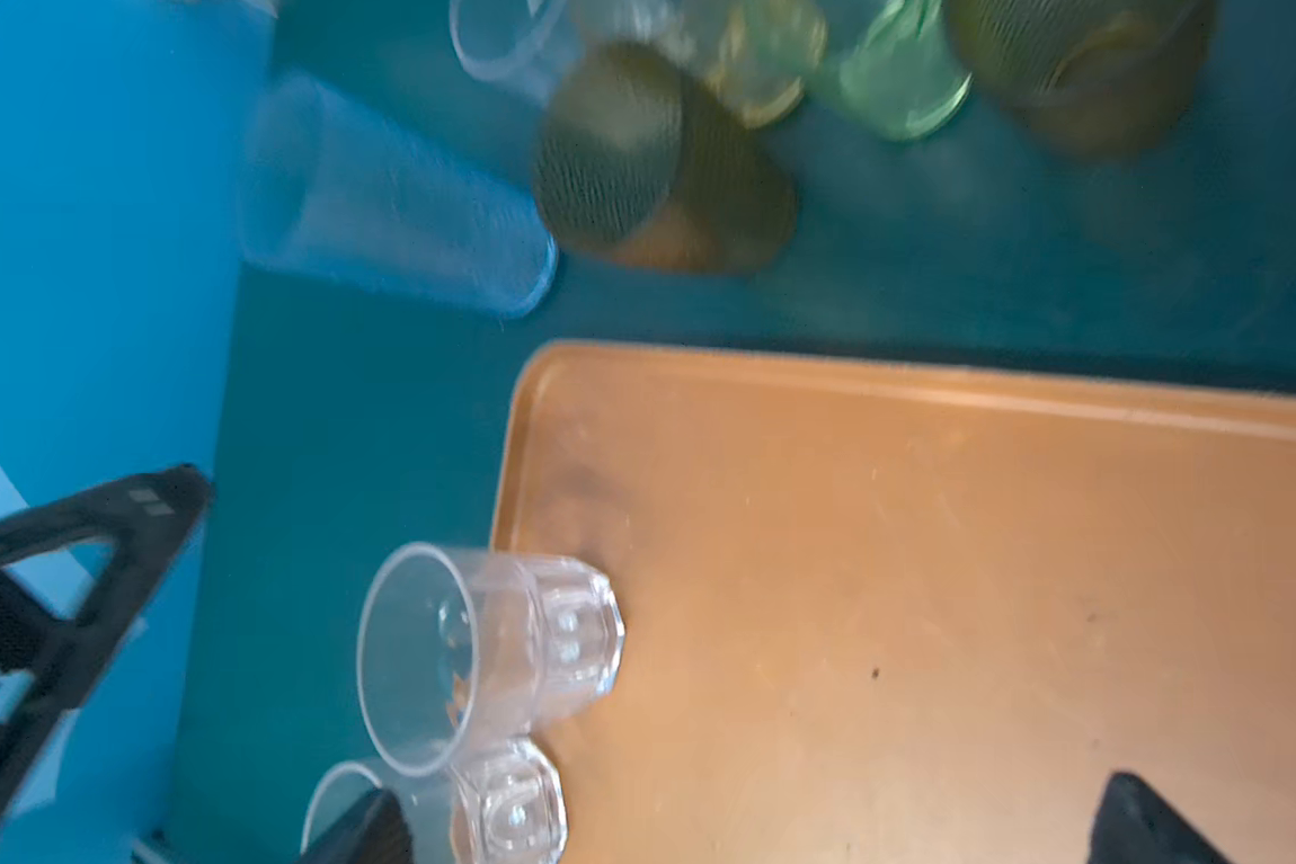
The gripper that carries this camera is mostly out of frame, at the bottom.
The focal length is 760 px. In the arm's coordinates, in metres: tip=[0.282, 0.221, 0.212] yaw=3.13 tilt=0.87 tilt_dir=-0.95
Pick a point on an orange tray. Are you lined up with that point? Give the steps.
Orange tray: pixel (968, 589)
Spot straight below the gripper: (1062, 652)
Error right in the image ≈ -0.029 m
Error up in the image ≈ 0.019 m
Image right, in the arm's axes = (cos(yaw), sin(yaw)) = (cos(3.13), sin(3.13)) = (-1.000, 0.012)
Image up, in the arm's axes = (-sin(yaw), cos(yaw)) = (-0.012, -1.000)
Move = error right * image right + error up * image up = -0.029 * (-1.000, 0.012) + 0.019 * (-0.012, -1.000) = (0.029, -0.019) m
New position = tip + move = (0.282, 0.221) + (0.029, -0.019) = (0.311, 0.202) m
Distance to move = sqrt(0.029^2 + (-0.019)^2) = 0.035 m
Lined up (within 0.02 m)? 0.035 >= 0.02, so no
